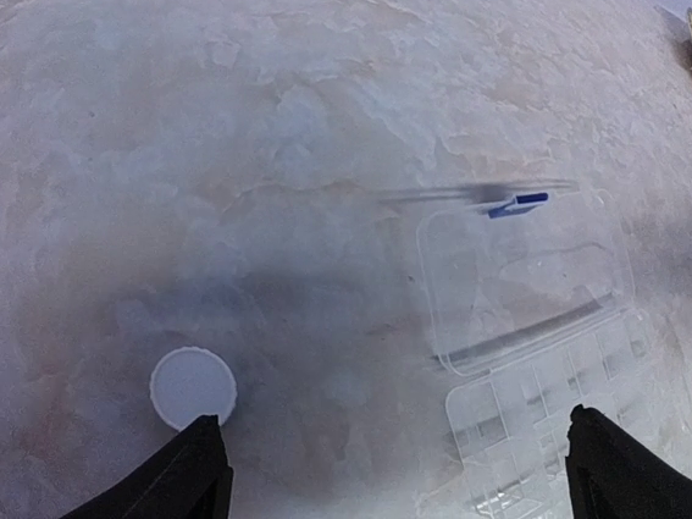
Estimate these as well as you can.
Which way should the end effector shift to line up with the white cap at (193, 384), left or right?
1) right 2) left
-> 2
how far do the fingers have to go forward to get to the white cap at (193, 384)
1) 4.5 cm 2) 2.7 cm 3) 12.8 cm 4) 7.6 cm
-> 2
